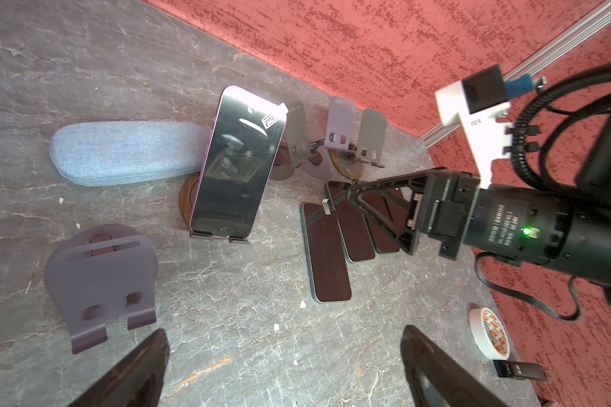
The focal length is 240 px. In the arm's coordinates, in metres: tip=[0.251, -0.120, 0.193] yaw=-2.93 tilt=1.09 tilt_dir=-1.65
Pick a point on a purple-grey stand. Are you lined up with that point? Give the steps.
Purple-grey stand: pixel (101, 271)
Going straight down, the gripper lands at: (189, 353)
Offset right in the picture ≈ -0.084 m
Offset up in the picture ≈ 0.047 m
Picture right, in the arm's axes = (cos(yaw), sin(yaw)) = (cos(-2.93), sin(-2.93)) = (-0.978, -0.210)
Picture up, in the arm's axes = (-sin(yaw), cos(yaw)) = (0.210, -0.978)
Move = offset right × picture right + offset up × picture up = -0.084 × (-0.978, -0.210) + 0.047 × (0.210, -0.978) = (0.092, -0.028) m
New position = tip + move = (0.251, -0.120) + (0.092, -0.028) = (0.343, -0.148) m
Length of the move = √(0.092² + (-0.028)²) = 0.096 m
Lined up (within 0.02 m)? 0.096 ≥ 0.02, so no
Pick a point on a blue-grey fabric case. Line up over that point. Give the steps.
Blue-grey fabric case: pixel (101, 153)
Going straight down, the gripper lands at: (189, 353)
Offset right in the picture ≈ -0.125 m
Offset up in the picture ≈ 0.161 m
Picture right, in the arm's axes = (cos(yaw), sin(yaw)) = (cos(-2.93), sin(-2.93)) = (-0.978, -0.210)
Picture up, in the arm's axes = (-sin(yaw), cos(yaw)) = (0.210, -0.978)
Move = offset right × picture right + offset up × picture up = -0.125 × (-0.978, -0.210) + 0.161 × (0.210, -0.978) = (0.156, -0.131) m
New position = tip + move = (0.251, -0.120) + (0.156, -0.131) = (0.407, -0.251) m
Length of the move = √(0.156² + (-0.131)²) = 0.204 m
Lined up already (within 0.02 m)? 0.204 ≥ 0.02, so no
